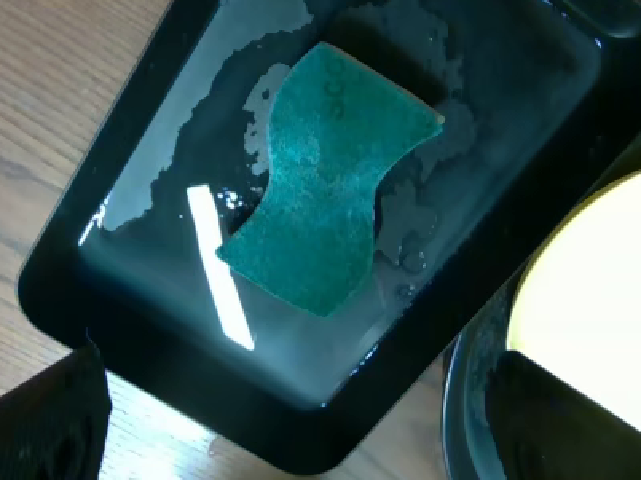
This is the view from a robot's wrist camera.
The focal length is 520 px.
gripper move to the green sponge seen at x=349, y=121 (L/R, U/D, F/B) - 0.022 m to the right, 0.002 m up and 0.143 m forward
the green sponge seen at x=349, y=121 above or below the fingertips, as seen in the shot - above
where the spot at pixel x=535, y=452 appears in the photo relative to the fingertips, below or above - below
